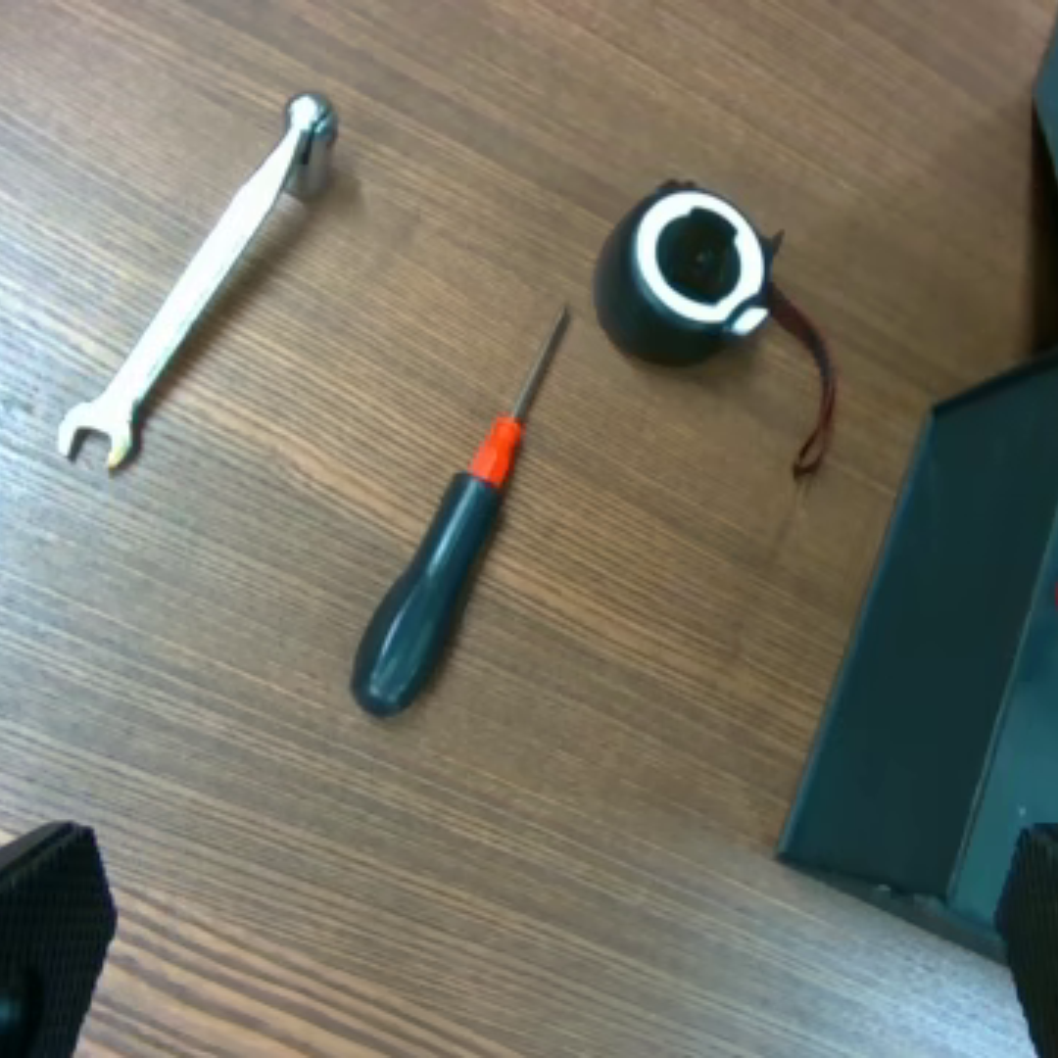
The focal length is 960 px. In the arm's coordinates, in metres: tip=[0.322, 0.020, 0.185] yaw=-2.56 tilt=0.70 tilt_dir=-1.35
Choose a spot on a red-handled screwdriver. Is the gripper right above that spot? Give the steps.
Red-handled screwdriver: pixel (415, 621)
Going straight down, the gripper lands at: (367, 766)
Gap right in the image ≈ 0.011 m
Gap up in the image ≈ 0.042 m
Image right, in the arm's axes = (cos(yaw), sin(yaw)) = (cos(-2.56), sin(-2.56)) = (-0.836, -0.549)
Image up, in the arm's axes = (-sin(yaw), cos(yaw)) = (0.549, -0.836)
Move = gap right × image right + gap up × image up = 0.011 × (-0.836, -0.549) + 0.042 × (0.549, -0.836) = (0.014, -0.041) m
Goal = tip + move = (0.322, 0.020) + (0.014, -0.041) = (0.336, -0.021) m
Length of the move = √(0.014² + (-0.041)²) = 0.043 m
Lined up (within 0.02 m)? 0.043 ≥ 0.02, so no
